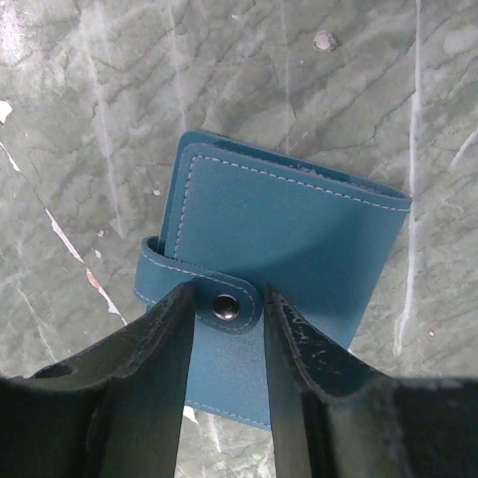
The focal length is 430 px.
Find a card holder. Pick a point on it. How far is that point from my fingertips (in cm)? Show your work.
Where the fingertips would meet: at (228, 292), depth ~ 14.9 cm
Card holder: at (277, 221), depth ~ 13.4 cm
Ahead = object depth - fingertip depth = 13.4 - 14.9 = -1.5 cm
Right of the fingertips ~ 1.6 cm
Down from the fingertips ~ -2.4 cm
Straight-line distance = sqrt(ahead**2 + right**2 + down**2) = sqrt((-1.5)**2 + 1.6**2 + (-2.4)**2) = 3.3 cm
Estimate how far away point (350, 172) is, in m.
0.147
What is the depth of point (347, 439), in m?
0.043
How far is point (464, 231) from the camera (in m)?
0.151
